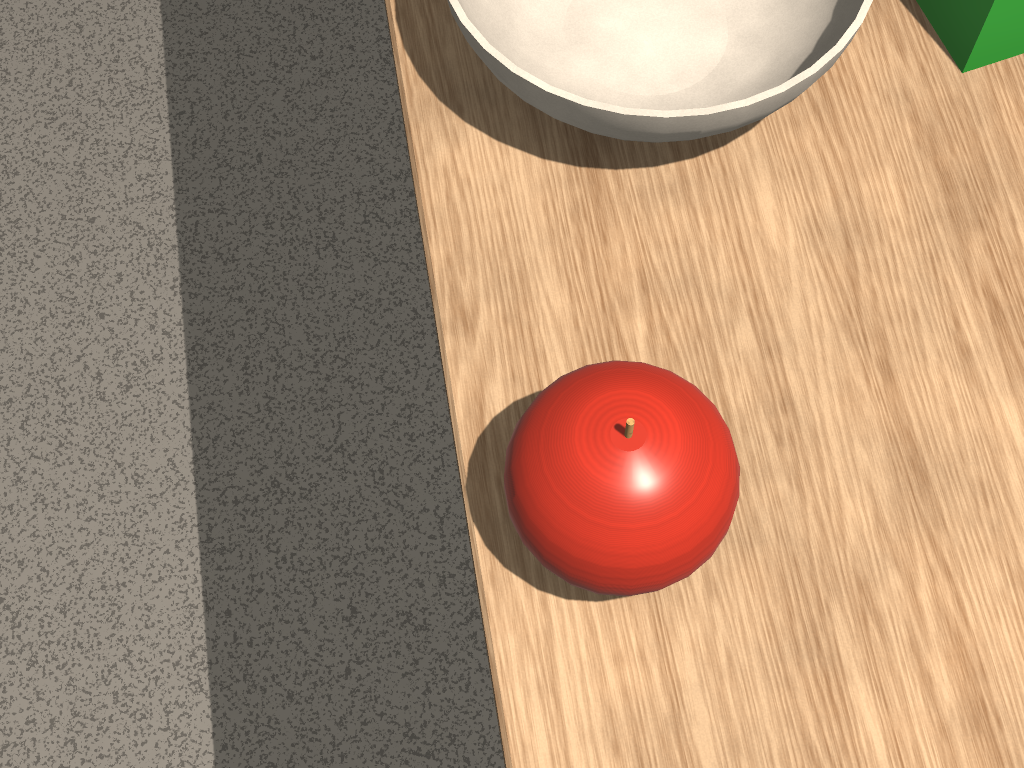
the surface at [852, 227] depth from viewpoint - 566 millimeters
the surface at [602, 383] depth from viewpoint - 461 millimeters
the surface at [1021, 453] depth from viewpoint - 524 millimeters
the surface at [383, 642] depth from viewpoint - 1438 millimeters
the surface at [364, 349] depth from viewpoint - 1580 millimeters
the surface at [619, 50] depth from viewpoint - 599 millimeters
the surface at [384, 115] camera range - 1716 millimeters
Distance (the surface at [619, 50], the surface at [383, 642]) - 946 millimeters
